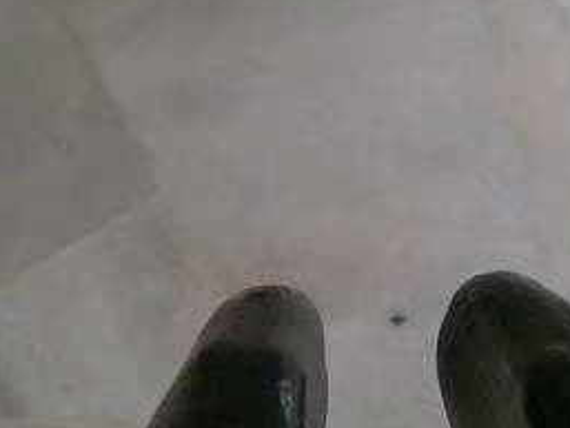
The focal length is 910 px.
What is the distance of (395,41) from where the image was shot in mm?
685

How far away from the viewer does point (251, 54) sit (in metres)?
0.70

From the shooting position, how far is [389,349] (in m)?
0.66

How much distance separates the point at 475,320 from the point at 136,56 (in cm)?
66.1

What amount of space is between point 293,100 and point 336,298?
0.15 m

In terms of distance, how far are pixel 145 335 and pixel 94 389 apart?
57 millimetres

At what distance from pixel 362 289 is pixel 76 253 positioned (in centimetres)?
22.6

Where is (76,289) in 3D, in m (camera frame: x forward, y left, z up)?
(0.709, 0.162, -0.059)

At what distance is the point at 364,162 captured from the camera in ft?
2.22

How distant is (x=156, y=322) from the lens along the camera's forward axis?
2.275 feet

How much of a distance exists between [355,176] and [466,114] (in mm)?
94

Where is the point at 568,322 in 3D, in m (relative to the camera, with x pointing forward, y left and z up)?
(0.087, -0.028, -0.011)

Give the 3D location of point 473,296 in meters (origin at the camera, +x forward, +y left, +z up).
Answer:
(0.097, -0.020, -0.009)

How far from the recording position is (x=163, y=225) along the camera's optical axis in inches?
27.60

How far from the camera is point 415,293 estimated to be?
2.166ft

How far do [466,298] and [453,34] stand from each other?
0.61m

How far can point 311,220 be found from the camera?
2.232ft

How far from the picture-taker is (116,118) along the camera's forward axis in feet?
2.36
